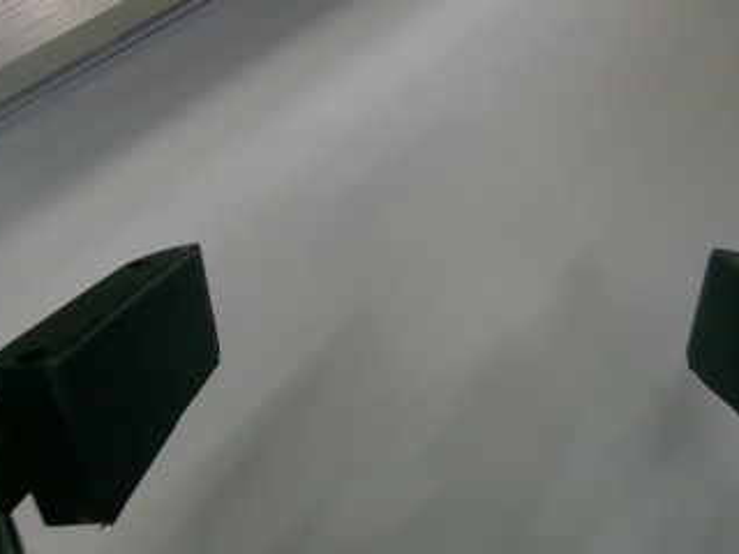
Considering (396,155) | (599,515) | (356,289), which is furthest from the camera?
(396,155)

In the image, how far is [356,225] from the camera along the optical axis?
0.475 ft

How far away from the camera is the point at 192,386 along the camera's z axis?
0.280 feet

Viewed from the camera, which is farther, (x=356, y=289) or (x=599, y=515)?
(x=356, y=289)

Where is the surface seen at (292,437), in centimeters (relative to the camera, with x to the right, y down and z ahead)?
(-1.8, 3.7, 11.9)

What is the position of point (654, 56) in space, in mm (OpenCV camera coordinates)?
(100, -78, 166)

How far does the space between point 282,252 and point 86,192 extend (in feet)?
0.218

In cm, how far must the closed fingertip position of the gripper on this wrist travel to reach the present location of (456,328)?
2.0

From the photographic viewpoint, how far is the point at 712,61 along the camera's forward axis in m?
0.163

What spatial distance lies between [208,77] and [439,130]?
84 millimetres

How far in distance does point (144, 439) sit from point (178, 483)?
1.95 inches

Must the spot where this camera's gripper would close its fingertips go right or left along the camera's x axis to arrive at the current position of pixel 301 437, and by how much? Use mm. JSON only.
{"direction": "left", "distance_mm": 36}

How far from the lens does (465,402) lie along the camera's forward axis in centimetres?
11.8

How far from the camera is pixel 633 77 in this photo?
163mm

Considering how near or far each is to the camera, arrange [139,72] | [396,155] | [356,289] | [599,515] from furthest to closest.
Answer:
1. [139,72]
2. [396,155]
3. [356,289]
4. [599,515]

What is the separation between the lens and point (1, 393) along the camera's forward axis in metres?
0.061

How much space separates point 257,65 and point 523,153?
0.323 ft

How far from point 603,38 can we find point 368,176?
10.3 centimetres

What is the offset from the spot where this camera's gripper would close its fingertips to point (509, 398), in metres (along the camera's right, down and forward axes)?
(0.013, 0.027, 0.007)

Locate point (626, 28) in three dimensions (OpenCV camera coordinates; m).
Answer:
(0.094, -0.091, 0.174)

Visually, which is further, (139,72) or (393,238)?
(139,72)

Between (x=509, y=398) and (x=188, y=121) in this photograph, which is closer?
(x=509, y=398)

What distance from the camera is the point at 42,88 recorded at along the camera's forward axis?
17.9 centimetres

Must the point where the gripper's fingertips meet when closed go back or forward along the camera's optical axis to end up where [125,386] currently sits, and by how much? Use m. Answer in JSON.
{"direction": "back", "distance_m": 0.039}

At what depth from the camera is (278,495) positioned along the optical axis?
113mm

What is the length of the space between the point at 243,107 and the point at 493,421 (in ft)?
0.419

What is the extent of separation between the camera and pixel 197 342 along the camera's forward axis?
0.086 meters
